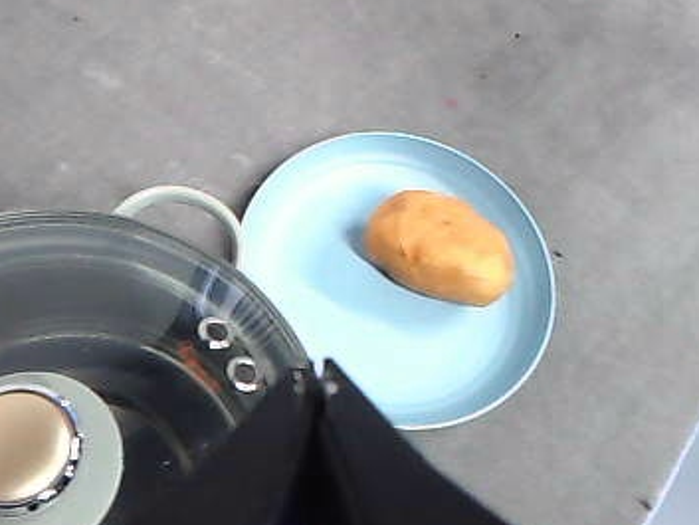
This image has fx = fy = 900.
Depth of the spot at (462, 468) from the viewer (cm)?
53.7 cm.
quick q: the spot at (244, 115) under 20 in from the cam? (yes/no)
No.
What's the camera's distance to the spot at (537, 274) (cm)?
58.7 cm.
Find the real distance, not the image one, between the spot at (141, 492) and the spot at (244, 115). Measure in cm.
28.4 cm.
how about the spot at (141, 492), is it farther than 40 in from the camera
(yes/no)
No.
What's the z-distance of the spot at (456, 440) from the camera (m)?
0.544 m.
